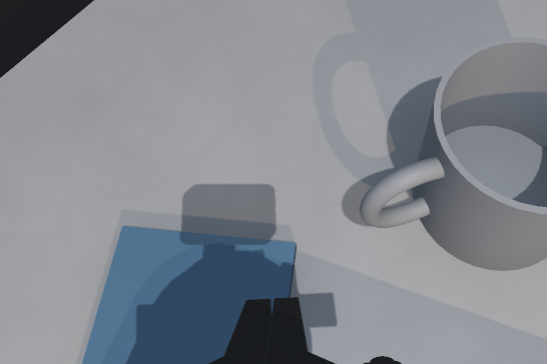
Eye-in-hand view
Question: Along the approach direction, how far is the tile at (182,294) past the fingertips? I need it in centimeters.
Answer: 15.1 cm.

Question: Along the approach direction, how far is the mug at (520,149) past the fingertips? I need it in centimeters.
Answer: 19.5 cm.

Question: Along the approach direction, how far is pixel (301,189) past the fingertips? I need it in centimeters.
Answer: 19.1 cm.

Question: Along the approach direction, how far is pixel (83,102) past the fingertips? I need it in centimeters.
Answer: 23.7 cm.

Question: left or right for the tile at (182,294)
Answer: Left.

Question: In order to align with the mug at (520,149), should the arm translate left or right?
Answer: Right.

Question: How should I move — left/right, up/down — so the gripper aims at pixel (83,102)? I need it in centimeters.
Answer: 13.1 cm left, 2.4 cm up.

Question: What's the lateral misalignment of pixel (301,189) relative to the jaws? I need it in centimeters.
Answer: 0.5 cm right.

